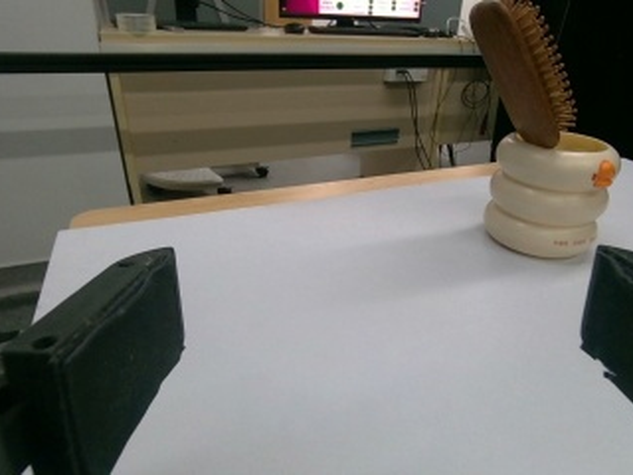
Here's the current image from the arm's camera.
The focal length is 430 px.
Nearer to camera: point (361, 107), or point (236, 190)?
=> point (361, 107)
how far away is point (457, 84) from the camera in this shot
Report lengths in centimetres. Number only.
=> 170
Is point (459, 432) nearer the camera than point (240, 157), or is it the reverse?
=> point (459, 432)
